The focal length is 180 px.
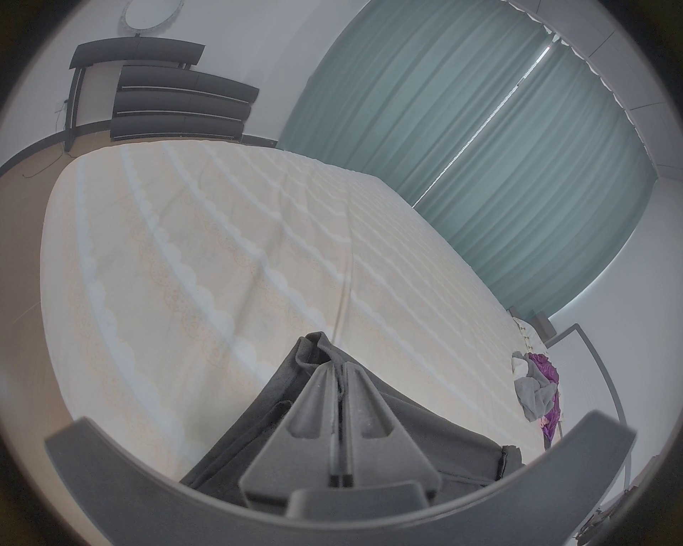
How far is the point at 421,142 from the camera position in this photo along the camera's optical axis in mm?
1235

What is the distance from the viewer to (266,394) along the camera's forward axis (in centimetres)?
11.4

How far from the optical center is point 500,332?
59.8 centimetres

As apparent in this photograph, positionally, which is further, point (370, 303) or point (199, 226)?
point (370, 303)

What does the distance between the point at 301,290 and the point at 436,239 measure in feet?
2.941

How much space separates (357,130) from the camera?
1434 mm

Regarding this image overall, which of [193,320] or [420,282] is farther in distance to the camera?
[420,282]

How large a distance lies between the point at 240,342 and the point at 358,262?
0.711 ft

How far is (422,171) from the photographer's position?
1328 millimetres

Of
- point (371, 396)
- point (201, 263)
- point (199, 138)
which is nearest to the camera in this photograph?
point (371, 396)

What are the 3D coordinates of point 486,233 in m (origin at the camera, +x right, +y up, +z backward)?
(1.179, 0.318, -1.238)

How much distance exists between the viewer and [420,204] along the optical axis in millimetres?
1433

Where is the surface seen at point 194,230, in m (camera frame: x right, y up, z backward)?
(-0.159, 0.046, -0.165)

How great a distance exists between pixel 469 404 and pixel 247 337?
1.150 feet

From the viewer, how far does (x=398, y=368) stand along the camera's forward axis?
20.7cm

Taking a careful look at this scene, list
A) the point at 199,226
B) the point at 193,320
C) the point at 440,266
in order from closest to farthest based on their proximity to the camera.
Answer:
the point at 193,320
the point at 199,226
the point at 440,266

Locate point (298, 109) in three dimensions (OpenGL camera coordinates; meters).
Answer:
(-0.457, 1.780, -1.569)

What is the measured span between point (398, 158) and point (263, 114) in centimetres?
141.0

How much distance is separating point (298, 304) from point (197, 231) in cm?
13.8

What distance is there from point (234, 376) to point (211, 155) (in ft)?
1.228

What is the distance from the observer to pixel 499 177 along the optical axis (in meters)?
1.032

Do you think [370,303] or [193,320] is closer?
[193,320]

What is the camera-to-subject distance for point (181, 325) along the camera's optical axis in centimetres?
11.0
